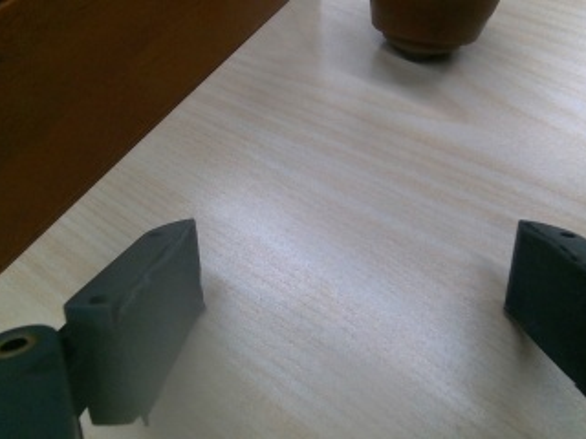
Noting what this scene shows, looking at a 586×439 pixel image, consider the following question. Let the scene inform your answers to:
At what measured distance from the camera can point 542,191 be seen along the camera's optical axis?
11.5 centimetres

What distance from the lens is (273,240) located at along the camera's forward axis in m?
0.113

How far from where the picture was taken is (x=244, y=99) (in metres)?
0.139

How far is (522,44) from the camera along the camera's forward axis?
14.5 centimetres

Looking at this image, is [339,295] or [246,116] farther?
[246,116]

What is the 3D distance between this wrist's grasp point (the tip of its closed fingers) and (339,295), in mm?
16

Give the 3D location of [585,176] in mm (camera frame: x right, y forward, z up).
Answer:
(90, 117, 13)

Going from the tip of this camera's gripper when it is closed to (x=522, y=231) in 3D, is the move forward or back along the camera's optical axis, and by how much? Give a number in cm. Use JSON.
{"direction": "back", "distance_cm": 3.0}

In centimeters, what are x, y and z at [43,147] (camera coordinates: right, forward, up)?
(-6.5, 10.7, 1.9)

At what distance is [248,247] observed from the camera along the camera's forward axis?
113 millimetres

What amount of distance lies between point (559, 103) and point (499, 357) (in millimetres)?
92

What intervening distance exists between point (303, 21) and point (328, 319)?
11.8 cm

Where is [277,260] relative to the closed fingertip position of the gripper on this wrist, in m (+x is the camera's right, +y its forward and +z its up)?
(-0.021, -0.001, -0.005)

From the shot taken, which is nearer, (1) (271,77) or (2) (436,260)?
(2) (436,260)

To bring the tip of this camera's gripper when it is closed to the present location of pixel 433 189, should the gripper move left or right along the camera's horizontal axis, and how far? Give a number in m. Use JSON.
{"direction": "right", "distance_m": 0.026}

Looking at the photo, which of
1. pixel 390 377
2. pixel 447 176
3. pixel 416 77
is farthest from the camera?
pixel 416 77

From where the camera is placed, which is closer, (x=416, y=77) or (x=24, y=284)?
(x=24, y=284)

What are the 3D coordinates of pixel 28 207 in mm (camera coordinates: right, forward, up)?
(-72, 113, 3)

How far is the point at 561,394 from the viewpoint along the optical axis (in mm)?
90

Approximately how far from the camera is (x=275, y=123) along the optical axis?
0.438 feet

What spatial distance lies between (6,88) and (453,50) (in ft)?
0.457

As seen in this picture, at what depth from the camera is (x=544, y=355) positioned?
0.094 meters

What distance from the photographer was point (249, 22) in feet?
0.494

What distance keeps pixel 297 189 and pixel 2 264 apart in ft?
0.276

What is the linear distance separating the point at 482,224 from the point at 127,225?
4.05 inches

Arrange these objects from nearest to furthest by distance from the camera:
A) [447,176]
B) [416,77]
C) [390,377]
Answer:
[390,377] < [447,176] < [416,77]

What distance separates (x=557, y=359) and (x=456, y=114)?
0.280ft
